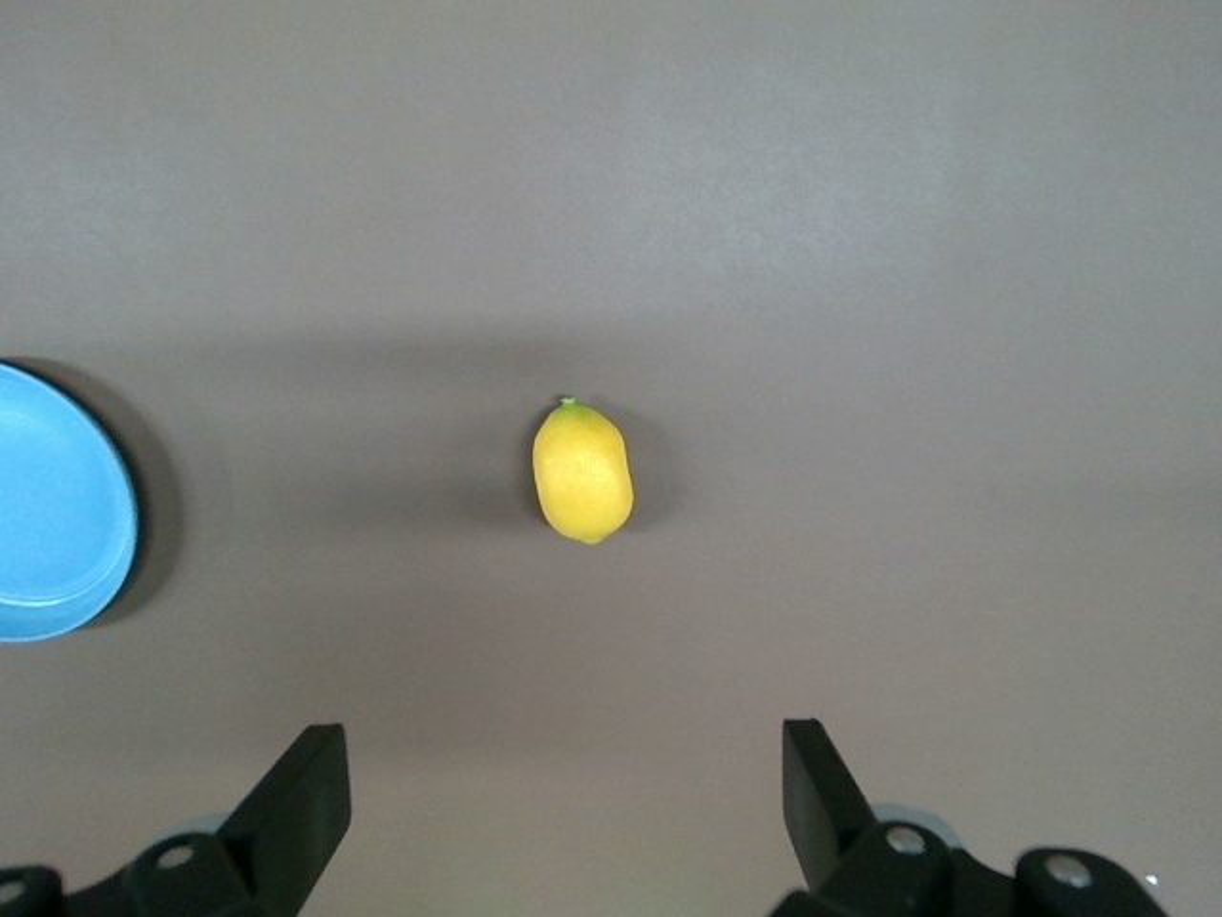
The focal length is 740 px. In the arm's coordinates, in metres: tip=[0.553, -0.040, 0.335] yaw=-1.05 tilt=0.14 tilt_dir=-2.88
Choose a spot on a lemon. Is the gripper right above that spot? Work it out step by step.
Lemon: at (583, 482)
Going straight down, the gripper lands at: (609, 439)
Offset right in the image ≈ -0.015 m
Offset up in the image ≈ -0.022 m
Image right, in the arm's axes = (cos(yaw), sin(yaw)) = (cos(-1.05), sin(-1.05)) = (0.498, -0.867)
Image up, in the arm's axes = (-sin(yaw), cos(yaw)) = (0.867, 0.498)
Move = offset right * image right + offset up * image up = -0.015 * (0.498, -0.867) + (-0.022) * (0.867, 0.498) = (-0.027, 0.002) m
New position = tip + move = (0.553, -0.040) + (-0.027, 0.002) = (0.526, -0.038) m
Length of the move = sqrt((-0.027)^2 + 0.002^2) = 0.027 m
Lined up (within 0.02 m)? 0.027 >= 0.02, so no
